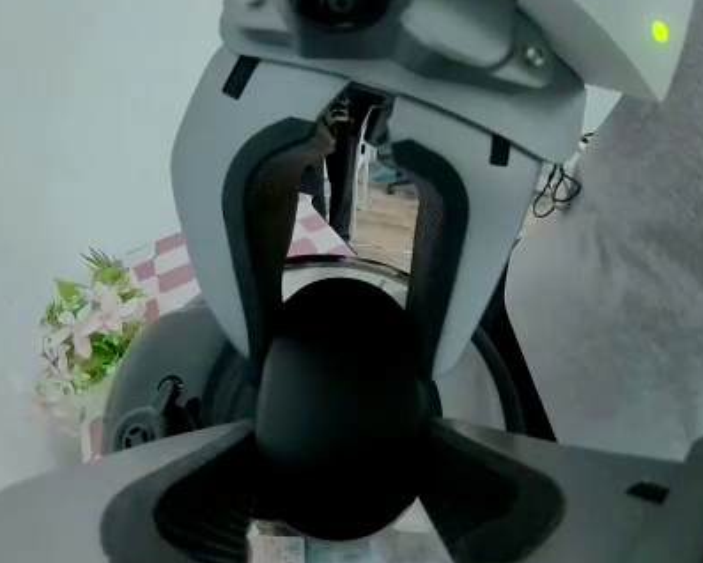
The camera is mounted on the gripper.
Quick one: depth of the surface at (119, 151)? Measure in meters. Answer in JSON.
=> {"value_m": 0.491}
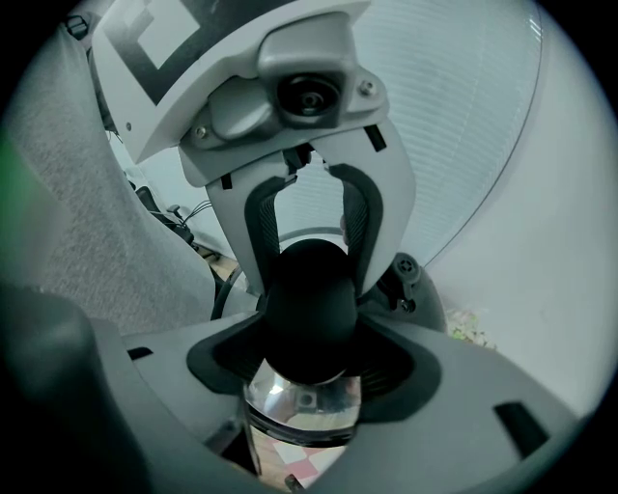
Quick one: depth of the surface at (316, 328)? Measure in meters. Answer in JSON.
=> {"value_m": 0.073}
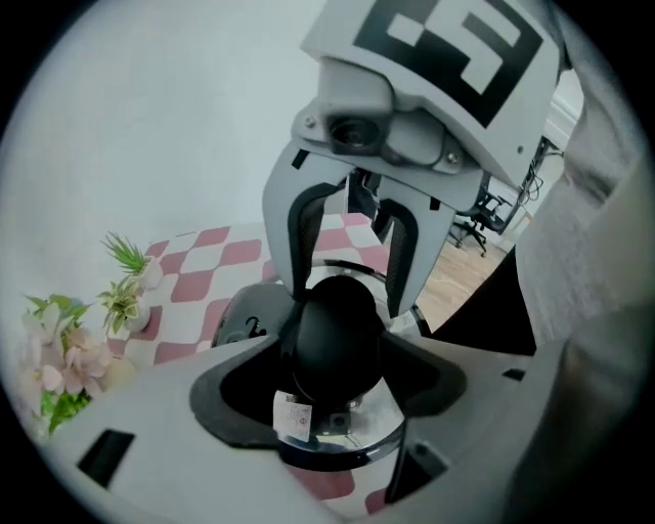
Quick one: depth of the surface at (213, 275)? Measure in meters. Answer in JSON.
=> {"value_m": 0.230}
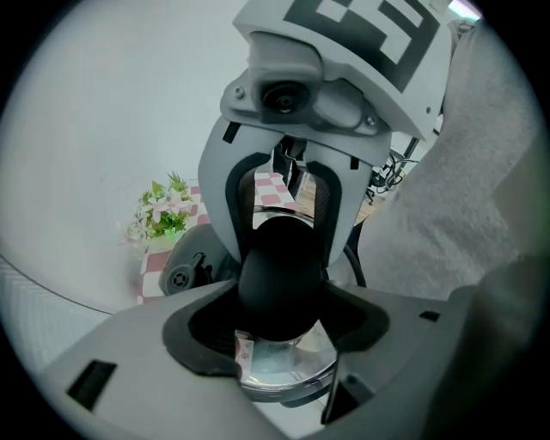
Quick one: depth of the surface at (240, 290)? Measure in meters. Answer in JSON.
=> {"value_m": 0.093}
